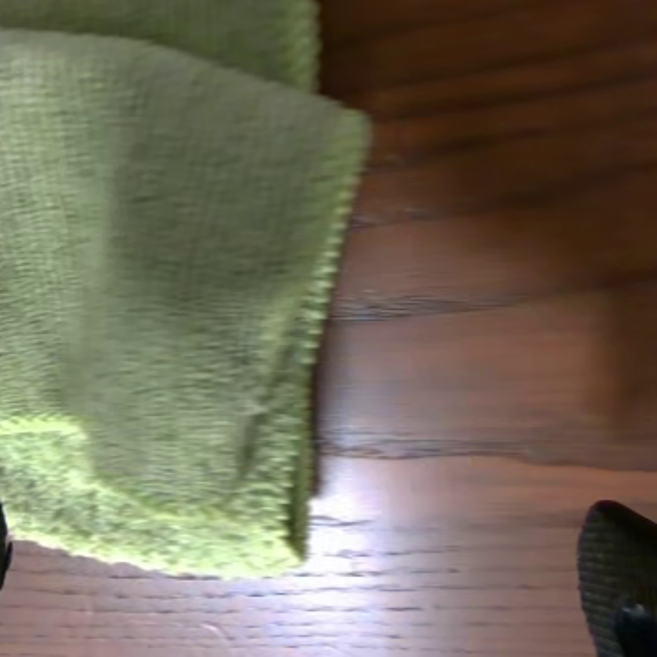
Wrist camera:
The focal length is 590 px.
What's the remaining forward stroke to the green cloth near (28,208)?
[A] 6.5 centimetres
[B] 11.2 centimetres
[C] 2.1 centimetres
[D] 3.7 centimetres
D
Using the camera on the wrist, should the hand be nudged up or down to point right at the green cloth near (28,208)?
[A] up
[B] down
A
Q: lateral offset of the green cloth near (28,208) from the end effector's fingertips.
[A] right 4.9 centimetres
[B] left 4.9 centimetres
B
